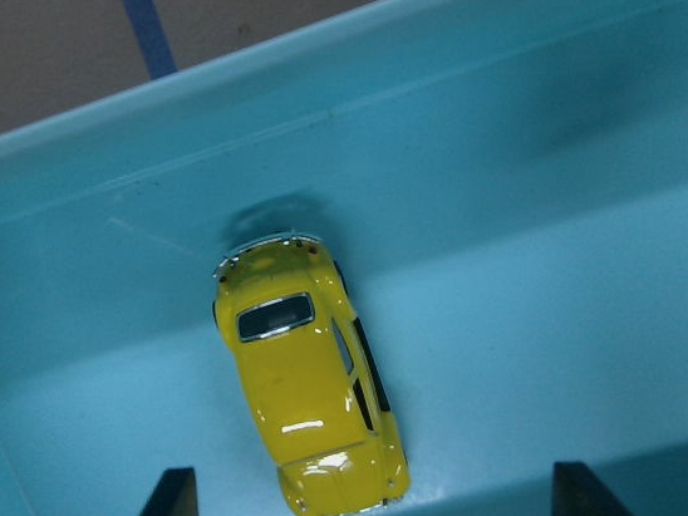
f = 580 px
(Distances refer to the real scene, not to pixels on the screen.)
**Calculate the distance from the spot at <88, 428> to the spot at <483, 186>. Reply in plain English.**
The estimated distance from the spot at <483, 186> to the spot at <88, 428> is 17.8 centimetres.

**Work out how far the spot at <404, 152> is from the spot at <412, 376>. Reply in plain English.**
The spot at <404, 152> and the spot at <412, 376> are 8.3 centimetres apart.

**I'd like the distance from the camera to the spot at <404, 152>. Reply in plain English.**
The camera is separated from the spot at <404, 152> by 19.9 centimetres.

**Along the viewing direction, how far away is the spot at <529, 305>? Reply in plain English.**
In this image, the depth of the spot at <529, 305> is roughly 21.1 centimetres.

